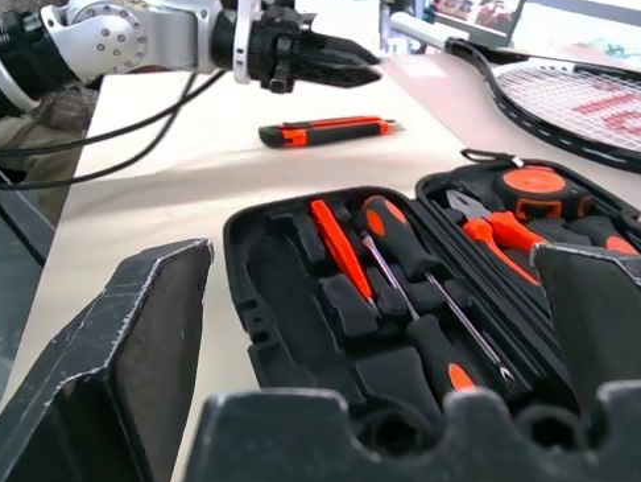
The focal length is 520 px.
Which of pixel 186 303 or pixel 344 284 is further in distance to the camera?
pixel 344 284

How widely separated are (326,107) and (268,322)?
41.4 cm

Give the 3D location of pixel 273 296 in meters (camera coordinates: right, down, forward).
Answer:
(-0.029, 0.034, 0.326)

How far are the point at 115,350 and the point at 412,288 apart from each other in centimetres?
26.0

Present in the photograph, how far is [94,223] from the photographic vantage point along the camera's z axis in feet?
1.357

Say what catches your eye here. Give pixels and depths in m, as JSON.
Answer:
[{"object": "orange-black utility knife", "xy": [326, 130], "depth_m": 0.533}]

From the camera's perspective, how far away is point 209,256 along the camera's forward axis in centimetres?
10.7

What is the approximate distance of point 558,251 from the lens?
0.092 metres

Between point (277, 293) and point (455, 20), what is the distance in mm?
976

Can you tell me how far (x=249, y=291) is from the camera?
0.314m

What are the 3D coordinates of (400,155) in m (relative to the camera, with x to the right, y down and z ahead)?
(0.082, -0.088, 0.531)

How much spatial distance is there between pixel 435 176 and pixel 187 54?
0.723 ft

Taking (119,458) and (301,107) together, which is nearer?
(119,458)

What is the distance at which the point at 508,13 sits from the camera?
95.1cm

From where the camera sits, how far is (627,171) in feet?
1.565

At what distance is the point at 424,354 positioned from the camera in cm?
27.3

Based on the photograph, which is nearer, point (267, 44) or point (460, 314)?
point (460, 314)

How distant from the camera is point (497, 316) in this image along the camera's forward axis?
0.288 m
